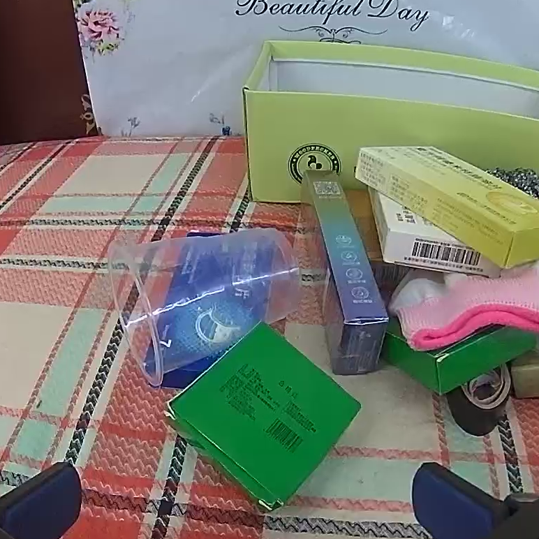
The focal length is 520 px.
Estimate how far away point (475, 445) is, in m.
0.221
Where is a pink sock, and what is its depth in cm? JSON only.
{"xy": [484, 304], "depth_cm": 20.1}
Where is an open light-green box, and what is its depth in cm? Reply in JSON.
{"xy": [416, 116], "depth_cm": 30.1}
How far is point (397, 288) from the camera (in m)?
0.262
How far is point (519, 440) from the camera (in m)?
0.221
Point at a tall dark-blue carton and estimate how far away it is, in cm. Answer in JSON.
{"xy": [348, 280], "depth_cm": 25.1}
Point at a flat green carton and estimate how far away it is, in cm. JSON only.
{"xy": [264, 410], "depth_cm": 21.2}
